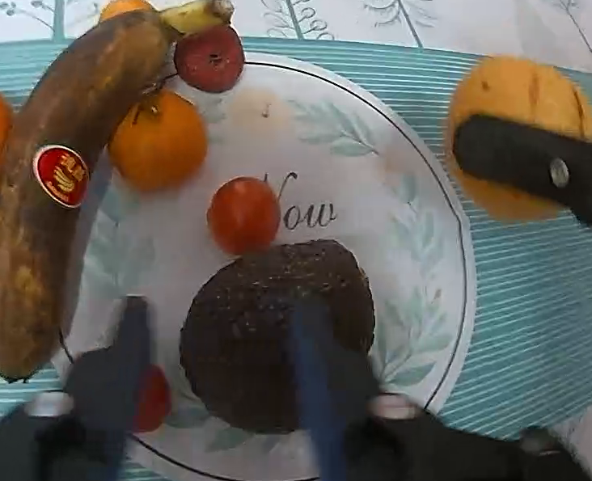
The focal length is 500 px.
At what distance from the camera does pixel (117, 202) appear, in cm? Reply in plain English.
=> The depth of pixel (117, 202) is 19.4cm.
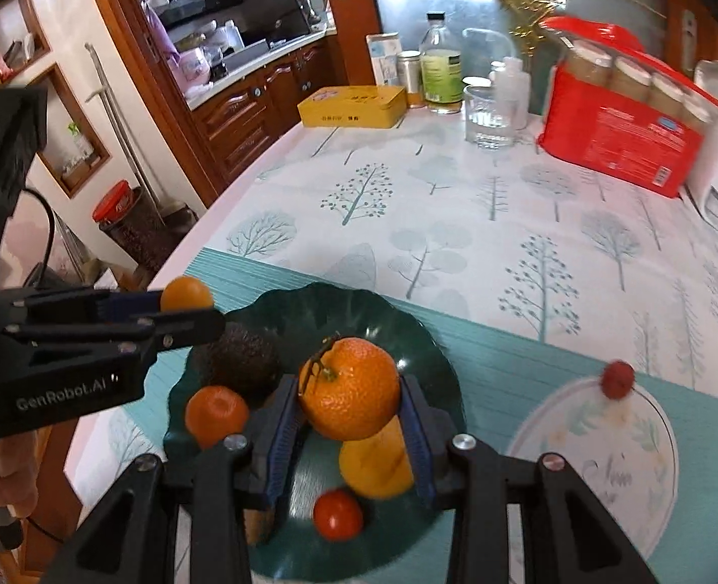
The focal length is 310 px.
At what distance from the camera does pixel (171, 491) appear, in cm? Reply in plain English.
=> The depth of pixel (171, 491) is 5.9cm.
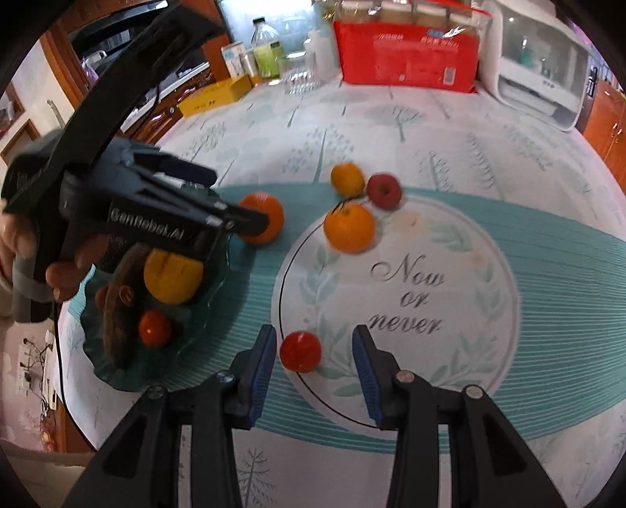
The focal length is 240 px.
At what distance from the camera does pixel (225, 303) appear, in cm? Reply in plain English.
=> The depth of pixel (225, 303) is 19.1cm.
